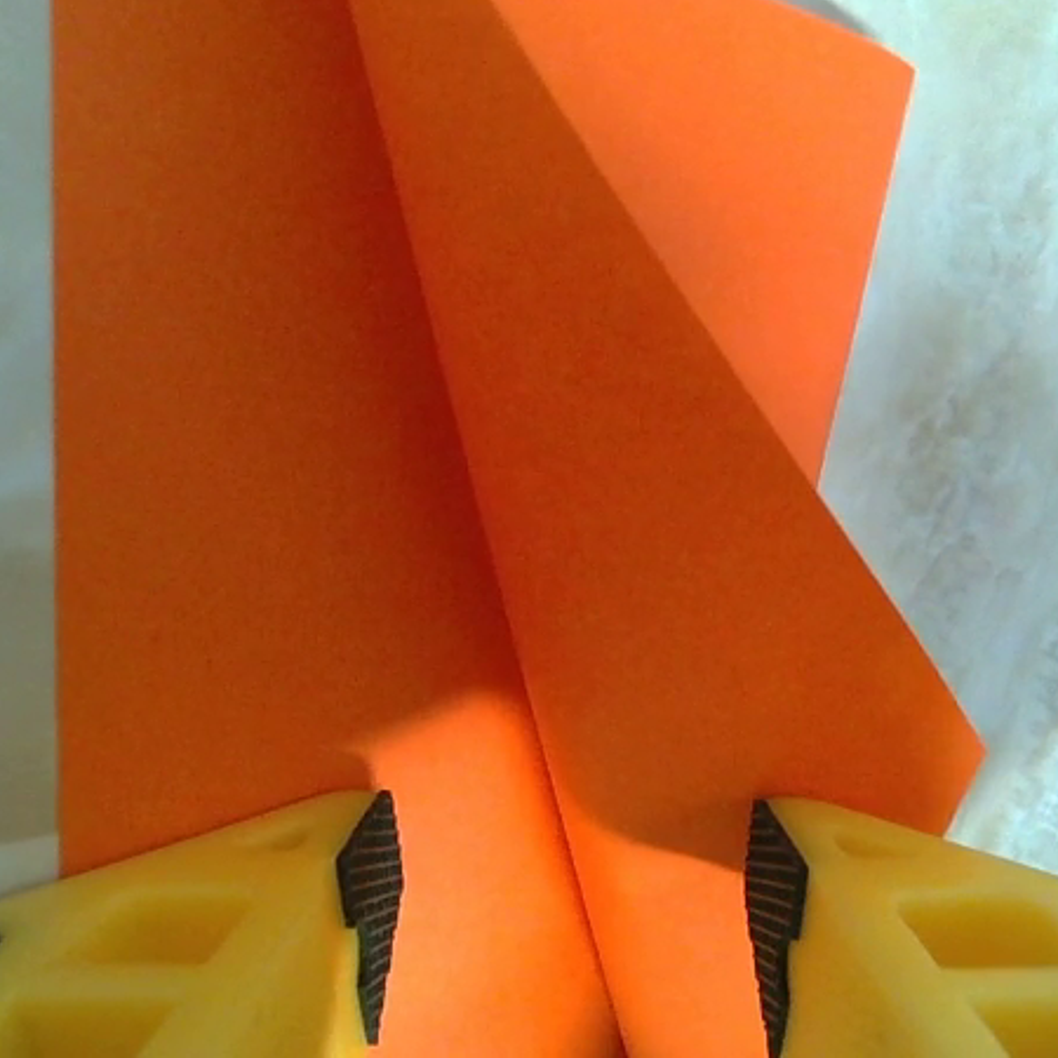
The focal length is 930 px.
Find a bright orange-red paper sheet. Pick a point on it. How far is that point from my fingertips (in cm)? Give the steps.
Where the fingertips would meet: at (573, 839), depth ≈ 9.4 cm
Bright orange-red paper sheet: at (469, 233), depth ≈ 7.6 cm
Ahead = object depth − fingertip depth = 7.6 − 9.4 = -1.8 cm
Right of the fingertips ≈ -0.9 cm
Down from the fingertips ≈ -5.6 cm
Total distance = √(ahead² + right² + down²) = √((-1.8)² + (-0.9)² + (-5.6)²) = 6.0 cm
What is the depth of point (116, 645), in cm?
7.1
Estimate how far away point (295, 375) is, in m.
0.07
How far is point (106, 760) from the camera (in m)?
0.07
